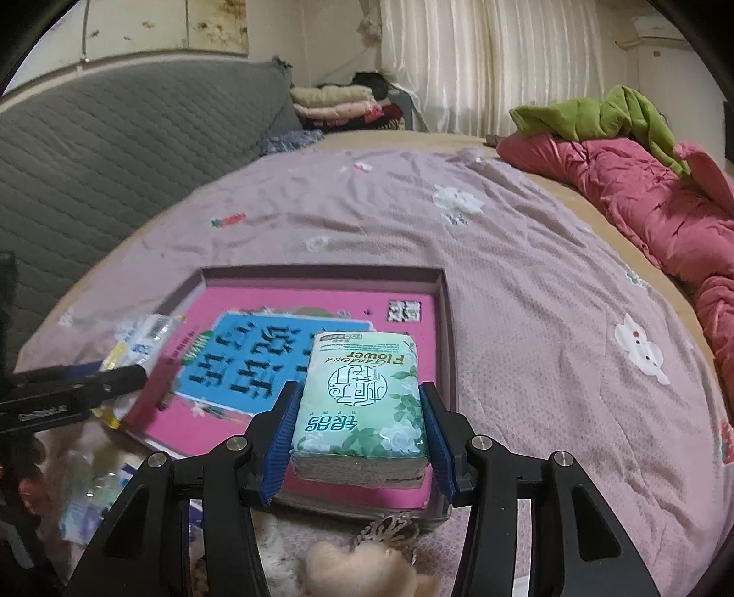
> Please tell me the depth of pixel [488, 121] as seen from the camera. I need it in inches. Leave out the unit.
75.0
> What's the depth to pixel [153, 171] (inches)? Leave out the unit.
23.3
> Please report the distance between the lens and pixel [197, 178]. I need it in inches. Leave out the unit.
30.5
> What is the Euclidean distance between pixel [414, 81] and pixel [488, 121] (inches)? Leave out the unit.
29.5
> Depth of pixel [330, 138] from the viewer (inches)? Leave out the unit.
50.9
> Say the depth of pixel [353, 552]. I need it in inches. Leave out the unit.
3.2
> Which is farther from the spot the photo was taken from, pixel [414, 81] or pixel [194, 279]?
pixel [414, 81]
